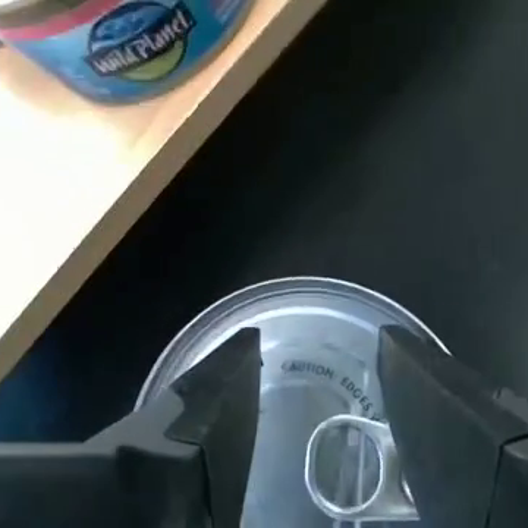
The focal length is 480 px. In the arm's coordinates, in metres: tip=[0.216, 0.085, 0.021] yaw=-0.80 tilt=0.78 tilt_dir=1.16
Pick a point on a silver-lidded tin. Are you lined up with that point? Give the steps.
Silver-lidded tin: pixel (310, 311)
Going straight down, the gripper lands at: (348, 365)
Error right in the picture ≈ -0.010 m
Error up in the picture ≈ 0.015 m
Picture right, in the arm's axes = (cos(yaw), sin(yaw)) = (cos(-0.80), sin(-0.80)) = (0.697, -0.717)
Picture up, in the arm's axes = (-sin(yaw), cos(yaw)) = (0.717, 0.697)
Move = error right × picture right + error up × picture up = -0.010 × (0.697, -0.717) + 0.015 × (0.717, 0.697) = (0.004, 0.018) m
New position = tip + move = (0.216, 0.085) + (0.004, 0.018) = (0.220, 0.103) m
Distance to move = √(0.004² + 0.018²) = 0.018 m
Lined up (within 0.02 m)? 0.018 < 0.02, so yes
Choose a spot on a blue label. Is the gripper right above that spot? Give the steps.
Blue label: pixel (128, 37)
Going straight down, the gripper lands at: (348, 365)
Error right in the picture ≈ -0.044 m
Error up in the picture ≈ 0.080 m
Picture right, in the arm's axes = (cos(yaw), sin(yaw)) = (cos(-0.80), sin(-0.80)) = (0.697, -0.717)
Picture up, in the arm's axes = (-sin(yaw), cos(yaw)) = (0.717, 0.697)
Move = error right × picture right + error up × picture up = -0.044 × (0.697, -0.717) + 0.080 × (0.717, 0.697) = (0.027, 0.087) m
New position = tip + move = (0.216, 0.085) + (0.027, 0.087) = (0.243, 0.172) m
Distance to move = √(0.027² + 0.087²) = 0.091 m
Lined up (within 0.02 m)? 0.091 ≥ 0.02, so no
